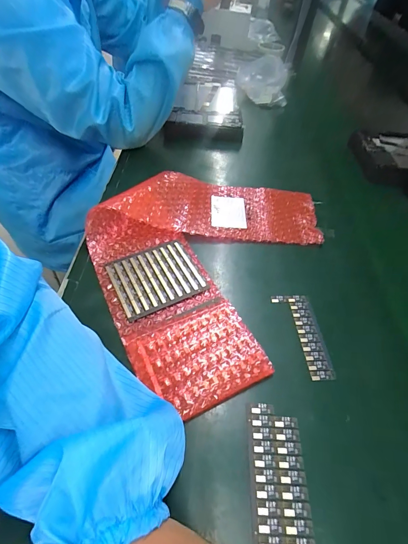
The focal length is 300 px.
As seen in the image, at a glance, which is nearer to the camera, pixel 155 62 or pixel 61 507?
pixel 61 507

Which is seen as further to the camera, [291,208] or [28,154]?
[28,154]

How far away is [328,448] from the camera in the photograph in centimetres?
25.9

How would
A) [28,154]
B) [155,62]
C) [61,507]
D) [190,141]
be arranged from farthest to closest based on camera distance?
1. [28,154]
2. [190,141]
3. [155,62]
4. [61,507]

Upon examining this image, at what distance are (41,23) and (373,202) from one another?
0.583 metres

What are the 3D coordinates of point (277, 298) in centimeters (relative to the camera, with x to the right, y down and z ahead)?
(8.5, 3.1, 34.6)

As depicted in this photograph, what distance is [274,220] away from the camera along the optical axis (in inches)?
16.85

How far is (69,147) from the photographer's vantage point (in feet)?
2.150

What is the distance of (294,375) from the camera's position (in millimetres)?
297

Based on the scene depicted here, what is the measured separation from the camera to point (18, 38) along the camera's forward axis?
1.331 feet

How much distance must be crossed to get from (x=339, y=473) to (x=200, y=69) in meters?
0.816

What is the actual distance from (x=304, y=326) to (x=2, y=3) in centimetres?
55.8

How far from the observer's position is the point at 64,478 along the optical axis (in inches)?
6.84

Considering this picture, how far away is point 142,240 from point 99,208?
0.065m

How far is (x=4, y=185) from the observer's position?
1.939ft

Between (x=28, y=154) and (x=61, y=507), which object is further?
(x=28, y=154)

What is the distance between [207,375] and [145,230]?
21.3 centimetres

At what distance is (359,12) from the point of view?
202.7 cm

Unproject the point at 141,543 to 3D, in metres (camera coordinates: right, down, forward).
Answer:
(-0.036, 0.156, 0.172)

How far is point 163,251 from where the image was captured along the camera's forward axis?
1.234 ft

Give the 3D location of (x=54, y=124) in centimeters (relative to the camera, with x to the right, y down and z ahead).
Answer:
(-24.5, -24.1, 48.9)

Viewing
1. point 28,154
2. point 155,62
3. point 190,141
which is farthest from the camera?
point 28,154

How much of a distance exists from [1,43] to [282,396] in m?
0.571
